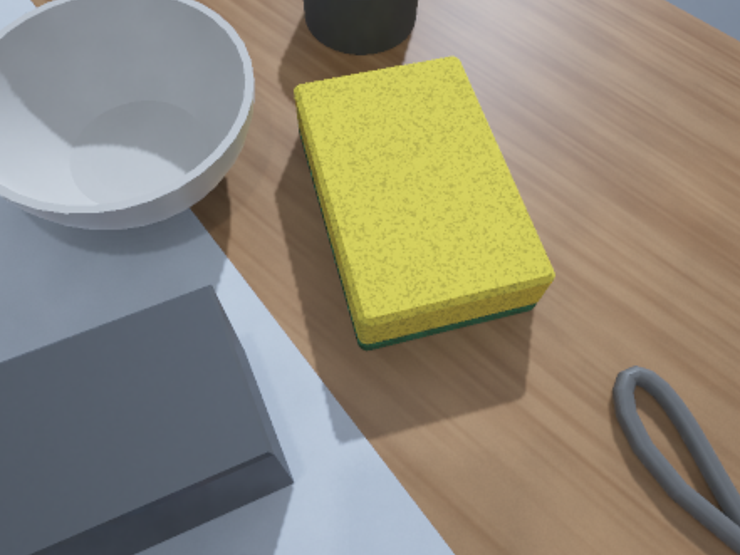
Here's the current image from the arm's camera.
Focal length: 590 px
<question>Looking at this photo, what's the depth of point (480, 171)? Round it.</question>
<answer>Maybe 21cm.</answer>
<question>How far back from the lens is the block near (116, 440)? Round it.</question>
<answer>It's roughly 14cm from the lens.</answer>
<question>Taking depth into account, what's the distance between point (31, 76) and the block near (116, 440)? Round it.</question>
<answer>Around 17cm.</answer>
<question>ok so point (688, 210) and the sponge near (418, 203), which one is further away from the camera in this shot</question>
<answer>Looks like point (688, 210).</answer>
<question>Are the camera and the bowl near (106, 108) less than 40cm apart? Yes or no?</question>
<answer>yes</answer>
<question>Between the sponge near (418, 203) and the bowl near (106, 108), how far is it? Round it.</question>
<answer>They're about 14cm apart.</answer>
<question>Estimate the distance between the camera and point (514, 356). Round it.</question>
<answer>Its depth is about 21cm.</answer>
